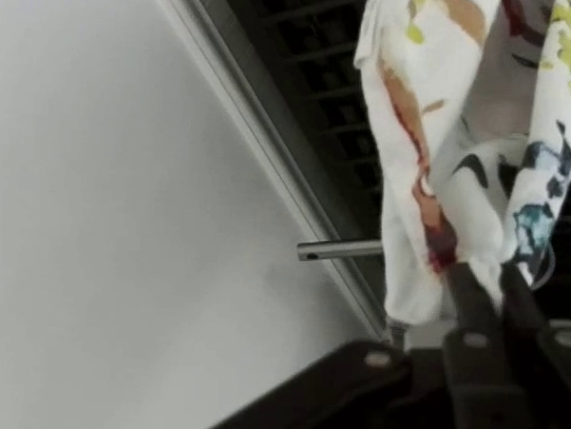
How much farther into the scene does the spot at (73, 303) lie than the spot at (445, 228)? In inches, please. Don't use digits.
Twenty inches.
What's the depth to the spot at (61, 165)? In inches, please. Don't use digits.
Twenty-seven inches.
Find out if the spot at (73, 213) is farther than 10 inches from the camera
Yes.
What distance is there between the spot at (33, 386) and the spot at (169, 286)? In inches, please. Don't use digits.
Seven inches.
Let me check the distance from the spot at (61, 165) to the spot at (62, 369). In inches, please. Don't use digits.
Seven inches.
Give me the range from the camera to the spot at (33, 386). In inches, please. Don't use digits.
Twenty-four inches.
